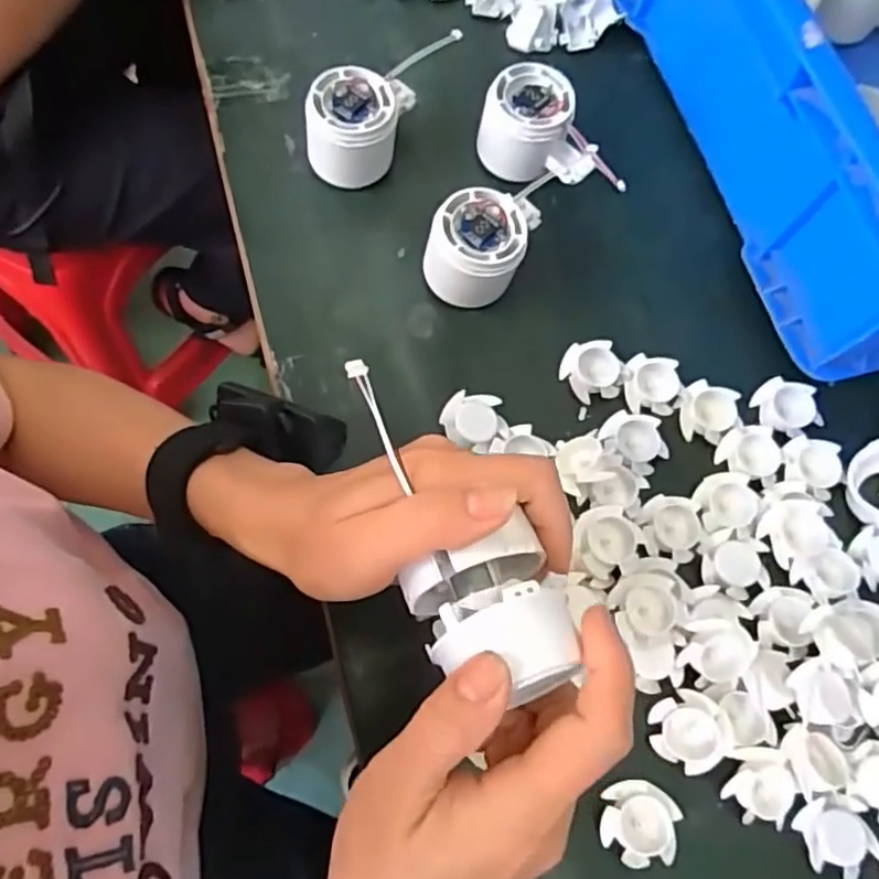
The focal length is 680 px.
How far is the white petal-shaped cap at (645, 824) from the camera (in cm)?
35.8
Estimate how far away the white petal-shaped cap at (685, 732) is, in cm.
36.5
